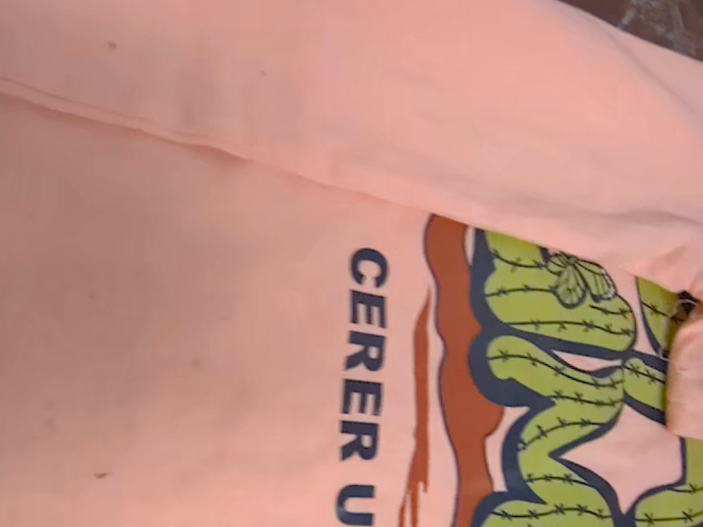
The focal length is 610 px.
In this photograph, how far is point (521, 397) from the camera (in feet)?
0.76

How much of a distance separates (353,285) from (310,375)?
32 mm

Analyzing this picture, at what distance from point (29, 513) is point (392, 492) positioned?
113 mm

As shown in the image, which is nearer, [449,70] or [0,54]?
[0,54]

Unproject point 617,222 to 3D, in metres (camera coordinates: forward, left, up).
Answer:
(0.269, -0.105, 0.014)

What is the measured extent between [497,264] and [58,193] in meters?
0.15

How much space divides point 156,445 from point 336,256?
81 millimetres

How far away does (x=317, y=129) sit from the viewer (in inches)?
8.27

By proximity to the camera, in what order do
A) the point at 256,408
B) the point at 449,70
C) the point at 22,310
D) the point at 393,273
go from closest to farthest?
1. the point at 22,310
2. the point at 256,408
3. the point at 393,273
4. the point at 449,70

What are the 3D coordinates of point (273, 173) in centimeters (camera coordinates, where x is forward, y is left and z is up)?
(20.0, 2.6, 2.6)

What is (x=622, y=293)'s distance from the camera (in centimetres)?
26.5

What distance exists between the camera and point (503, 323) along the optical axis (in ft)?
0.77

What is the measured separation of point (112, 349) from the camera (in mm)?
166

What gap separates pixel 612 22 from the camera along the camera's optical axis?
0.943ft

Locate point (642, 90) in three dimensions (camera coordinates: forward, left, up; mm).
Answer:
(287, -119, 66)

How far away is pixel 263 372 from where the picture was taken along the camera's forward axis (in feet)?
0.61

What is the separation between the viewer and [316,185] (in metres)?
0.21

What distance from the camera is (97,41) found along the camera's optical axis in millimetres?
180

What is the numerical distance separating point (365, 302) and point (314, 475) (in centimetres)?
5.6

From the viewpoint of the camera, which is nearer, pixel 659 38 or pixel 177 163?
pixel 177 163

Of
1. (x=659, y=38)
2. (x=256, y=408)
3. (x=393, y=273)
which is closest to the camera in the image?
(x=256, y=408)

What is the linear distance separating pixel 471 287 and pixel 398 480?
0.07m

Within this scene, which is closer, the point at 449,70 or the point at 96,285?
the point at 96,285
